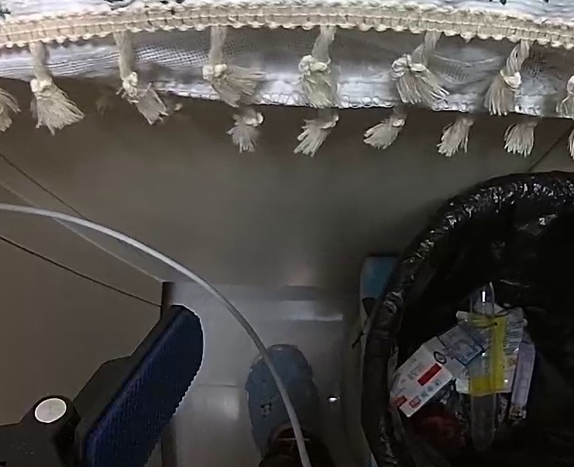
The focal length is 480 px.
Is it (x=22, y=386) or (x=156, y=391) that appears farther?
(x=22, y=386)

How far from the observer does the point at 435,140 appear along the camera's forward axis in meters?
0.208

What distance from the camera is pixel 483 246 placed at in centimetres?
32.6

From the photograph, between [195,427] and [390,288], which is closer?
[390,288]

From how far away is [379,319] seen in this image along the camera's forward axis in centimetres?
27.9

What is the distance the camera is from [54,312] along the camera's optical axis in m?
0.474

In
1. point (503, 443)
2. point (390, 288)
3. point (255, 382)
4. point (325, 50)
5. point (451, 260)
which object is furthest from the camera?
point (255, 382)

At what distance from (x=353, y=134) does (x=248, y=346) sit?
28.53 inches

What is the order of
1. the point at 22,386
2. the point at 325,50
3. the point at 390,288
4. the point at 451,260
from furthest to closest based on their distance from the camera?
the point at 22,386
the point at 451,260
the point at 390,288
the point at 325,50

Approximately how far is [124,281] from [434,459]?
47.6 centimetres

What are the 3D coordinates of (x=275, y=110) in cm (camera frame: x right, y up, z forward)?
(-0.5, 4.8, 18.5)

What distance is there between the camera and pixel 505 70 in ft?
0.443

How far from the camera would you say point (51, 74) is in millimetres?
135

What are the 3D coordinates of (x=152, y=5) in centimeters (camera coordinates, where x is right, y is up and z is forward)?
(-3.9, 6.0, 11.7)

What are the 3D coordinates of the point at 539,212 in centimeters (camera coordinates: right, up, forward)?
(17.2, 1.2, 29.4)

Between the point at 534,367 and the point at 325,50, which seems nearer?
the point at 325,50

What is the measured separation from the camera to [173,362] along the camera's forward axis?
0.102 m

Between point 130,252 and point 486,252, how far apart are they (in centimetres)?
44.3

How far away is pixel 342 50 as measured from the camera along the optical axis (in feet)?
0.453

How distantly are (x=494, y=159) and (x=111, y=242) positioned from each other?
0.442 metres

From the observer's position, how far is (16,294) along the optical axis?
40.7 centimetres

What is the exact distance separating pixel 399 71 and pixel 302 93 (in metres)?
0.036
